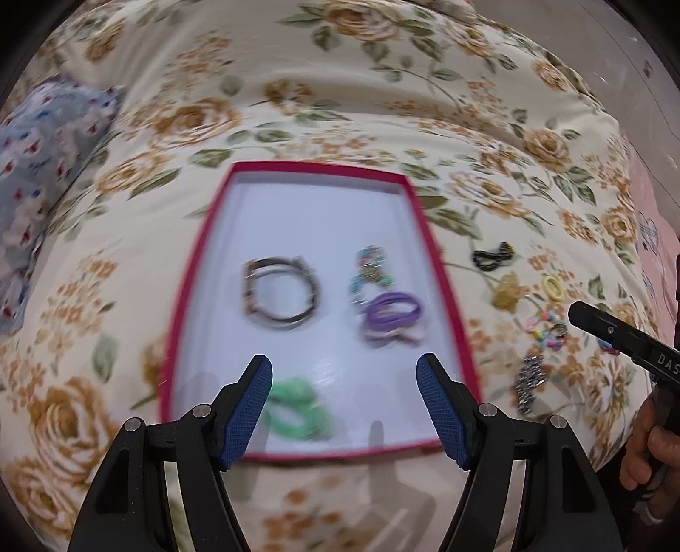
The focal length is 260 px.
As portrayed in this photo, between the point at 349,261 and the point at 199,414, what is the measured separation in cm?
19.0

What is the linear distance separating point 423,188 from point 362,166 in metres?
0.095

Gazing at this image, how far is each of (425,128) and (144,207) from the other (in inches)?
20.96

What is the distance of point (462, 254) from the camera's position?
0.916 ft

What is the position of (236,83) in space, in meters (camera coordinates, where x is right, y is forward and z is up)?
(-0.205, 0.348, 0.394)

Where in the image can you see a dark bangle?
(276, 293)

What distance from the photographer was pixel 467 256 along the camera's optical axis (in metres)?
0.278

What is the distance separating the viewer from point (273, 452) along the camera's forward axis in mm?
141

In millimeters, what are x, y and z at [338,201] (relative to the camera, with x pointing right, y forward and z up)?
(-6, 286, 101)

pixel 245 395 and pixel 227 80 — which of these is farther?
pixel 227 80

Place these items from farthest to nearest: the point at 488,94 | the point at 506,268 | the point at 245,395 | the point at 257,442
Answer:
the point at 488,94, the point at 506,268, the point at 257,442, the point at 245,395

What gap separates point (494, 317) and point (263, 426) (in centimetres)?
22.3

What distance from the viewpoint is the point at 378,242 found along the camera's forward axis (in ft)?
0.852

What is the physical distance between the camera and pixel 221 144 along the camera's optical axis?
35.9 cm

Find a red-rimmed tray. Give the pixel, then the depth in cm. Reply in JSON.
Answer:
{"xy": [200, 272], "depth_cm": 19.7}

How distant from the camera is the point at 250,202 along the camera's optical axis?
10.40 inches

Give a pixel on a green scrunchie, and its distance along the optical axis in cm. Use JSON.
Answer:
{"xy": [298, 410], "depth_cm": 15.1}

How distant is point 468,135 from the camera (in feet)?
1.552

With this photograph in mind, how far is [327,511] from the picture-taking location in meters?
0.116
